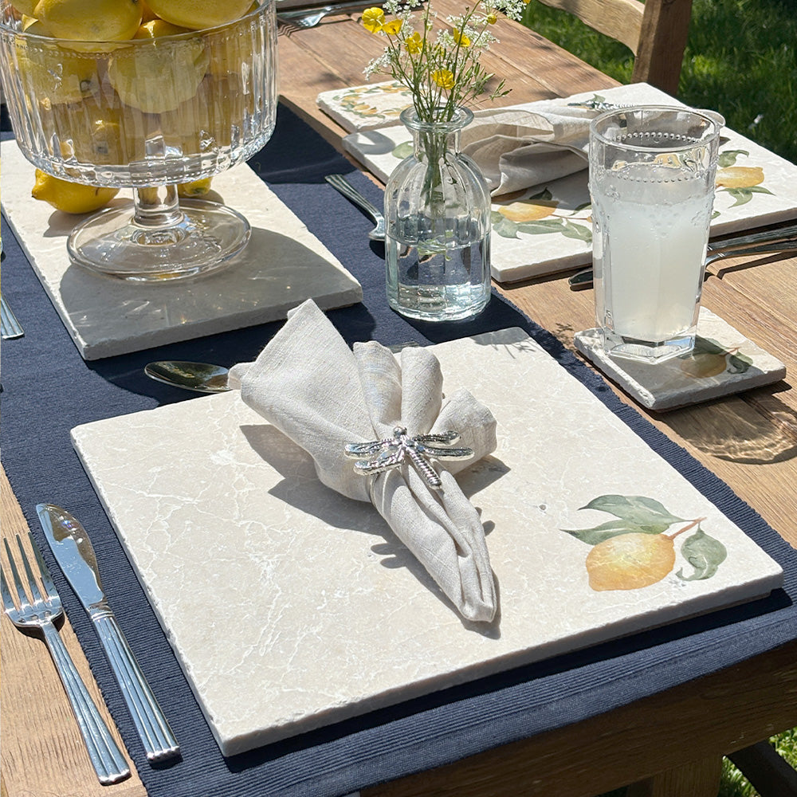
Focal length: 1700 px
Please tell me whether the folded beige napkin near (371, 412) or the glass bowl foot near (159, 242) is farther from the camera.
=> The glass bowl foot.
Please tell me whether the small glass bottle vase near (437, 225) or the silver knife near (107, 628) is farther from the camera.
=> The small glass bottle vase.
Please tell me whether the white marble placemat near (350, 583) or the glass of lemonade near (651, 225) is farther from the camera.
=> The glass of lemonade.
Okay, and how long is the small glass bottle vase near (437, 225)?
=> 12.9 centimetres.
How long is the glass bowl foot near (159, 242) physically?
=> 12.7 centimetres.
For a 9 centimetres opening, is the small glass bottle vase near (437, 225) narrow enough? Reply YES or NO.
=> YES.
How long would the white marble placemat near (350, 583) be if I held it up to a ruler?
=> 32.6 centimetres.
